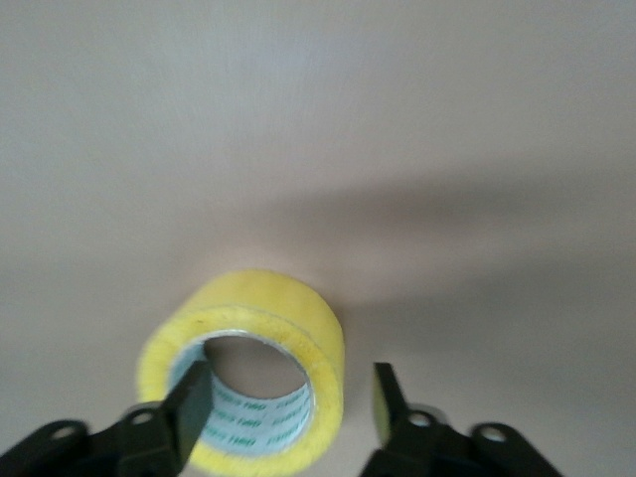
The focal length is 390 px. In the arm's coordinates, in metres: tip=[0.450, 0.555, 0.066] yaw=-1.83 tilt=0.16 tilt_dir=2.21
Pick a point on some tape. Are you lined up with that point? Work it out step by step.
Tape: at (289, 313)
Spot straight below the gripper: (300, 360)
Error right in the picture ≈ -0.006 m
Error up in the picture ≈ 0.019 m
Picture right, in the arm's axes = (cos(yaw), sin(yaw)) = (cos(-1.83), sin(-1.83)) = (-0.256, -0.967)
Picture up, in the arm's axes = (-sin(yaw), cos(yaw)) = (0.967, -0.256)
Move = error right × picture right + error up × picture up = -0.006 × (-0.256, -0.967) + 0.019 × (0.967, -0.256) = (0.020, 0.001) m
New position = tip + move = (0.450, 0.555) + (0.020, 0.001) = (0.470, 0.556) m
Distance to move = √(0.020² + 0.001²) = 0.02002 m
Lined up (within 0.02 m)? 0.02002 ≥ 0.02, so no
